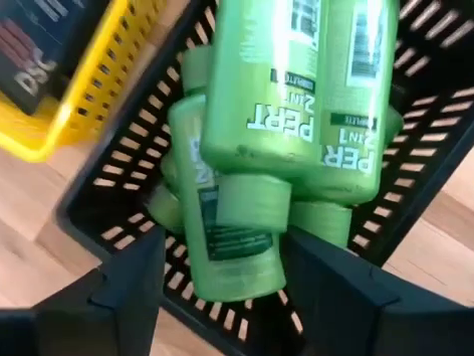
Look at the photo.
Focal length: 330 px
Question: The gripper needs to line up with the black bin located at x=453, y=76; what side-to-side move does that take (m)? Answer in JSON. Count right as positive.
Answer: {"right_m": 0.093}

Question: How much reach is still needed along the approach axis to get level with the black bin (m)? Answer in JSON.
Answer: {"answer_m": 0.041}

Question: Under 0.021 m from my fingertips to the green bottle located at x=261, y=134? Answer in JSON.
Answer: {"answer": false}

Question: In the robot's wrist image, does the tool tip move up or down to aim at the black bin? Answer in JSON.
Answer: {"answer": "up"}

